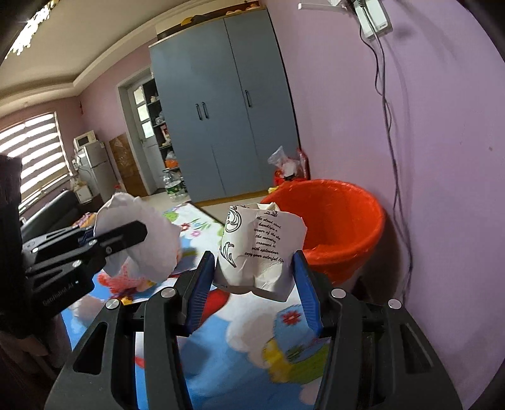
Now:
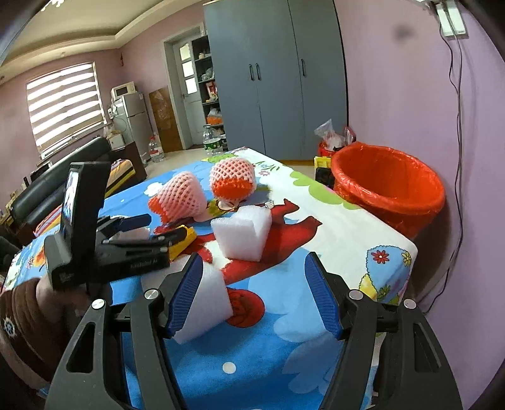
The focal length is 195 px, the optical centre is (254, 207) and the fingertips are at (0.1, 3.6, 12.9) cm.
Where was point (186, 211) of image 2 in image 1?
[126, 282]
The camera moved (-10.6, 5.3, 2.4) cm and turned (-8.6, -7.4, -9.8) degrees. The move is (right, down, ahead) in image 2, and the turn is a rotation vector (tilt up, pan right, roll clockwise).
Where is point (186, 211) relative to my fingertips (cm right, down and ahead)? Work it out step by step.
Same point in image 1: (126, 282)
Lens distortion: too large to triangulate
Estimated depth ≈ 31.1 cm
Right of the camera ≈ -11.4 cm
Down from the camera ≈ 0.6 cm
From the fingertips = (right, down, depth) − fingertips = (-11.4, 0.6, 31.1) − (0.1, 3.6, 12.9) = (-11.5, -3.0, 18.2) cm
Between the fingers? no
